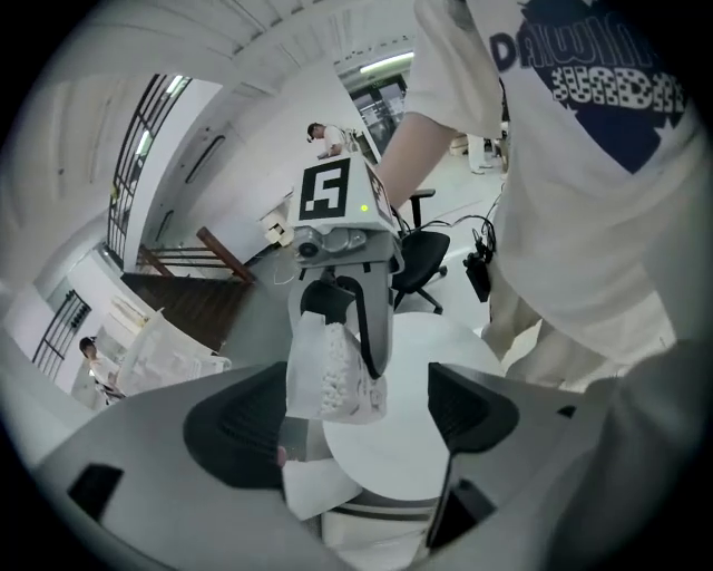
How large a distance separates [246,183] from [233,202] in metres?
0.517

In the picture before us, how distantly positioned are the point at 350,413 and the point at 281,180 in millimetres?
3566

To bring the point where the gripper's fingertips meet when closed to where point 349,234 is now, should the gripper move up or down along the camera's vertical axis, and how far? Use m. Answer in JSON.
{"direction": "up", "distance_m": 0.095}

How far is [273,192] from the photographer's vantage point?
2.781 meters

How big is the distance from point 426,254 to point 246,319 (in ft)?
7.127

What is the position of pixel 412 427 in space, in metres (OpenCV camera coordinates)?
(0.125, 0.338, 0.315)

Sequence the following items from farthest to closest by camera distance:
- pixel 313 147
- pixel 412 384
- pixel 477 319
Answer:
1. pixel 313 147
2. pixel 477 319
3. pixel 412 384

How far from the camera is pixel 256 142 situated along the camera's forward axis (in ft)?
6.976

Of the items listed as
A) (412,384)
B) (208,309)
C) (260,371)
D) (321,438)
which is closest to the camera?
(260,371)

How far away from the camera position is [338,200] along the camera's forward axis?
12.4cm

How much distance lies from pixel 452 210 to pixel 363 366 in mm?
2312

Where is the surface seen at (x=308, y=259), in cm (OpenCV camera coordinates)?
(-4.9, -2.3, 15.5)

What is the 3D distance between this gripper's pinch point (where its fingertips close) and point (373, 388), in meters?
0.033

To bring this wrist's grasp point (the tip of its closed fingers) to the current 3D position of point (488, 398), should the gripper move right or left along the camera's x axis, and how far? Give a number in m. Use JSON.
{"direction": "right", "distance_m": 0.037}

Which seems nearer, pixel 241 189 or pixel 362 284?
pixel 362 284

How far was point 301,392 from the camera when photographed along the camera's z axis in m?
0.092

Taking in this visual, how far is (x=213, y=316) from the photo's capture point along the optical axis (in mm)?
2070

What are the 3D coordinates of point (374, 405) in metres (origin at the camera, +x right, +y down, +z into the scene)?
(0.012, 0.097, 0.117)

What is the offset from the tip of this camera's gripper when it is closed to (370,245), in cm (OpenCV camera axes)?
(0.1, -8.5, 2.8)

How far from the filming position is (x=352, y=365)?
4.23 inches

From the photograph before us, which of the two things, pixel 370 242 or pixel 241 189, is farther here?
pixel 241 189

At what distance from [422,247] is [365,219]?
891 millimetres

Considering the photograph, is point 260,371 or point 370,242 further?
point 370,242

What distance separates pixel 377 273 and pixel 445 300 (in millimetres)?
1277

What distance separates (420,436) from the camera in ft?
0.960

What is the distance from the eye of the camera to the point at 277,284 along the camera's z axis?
2080 mm

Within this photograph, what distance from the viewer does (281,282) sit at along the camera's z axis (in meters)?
2.071
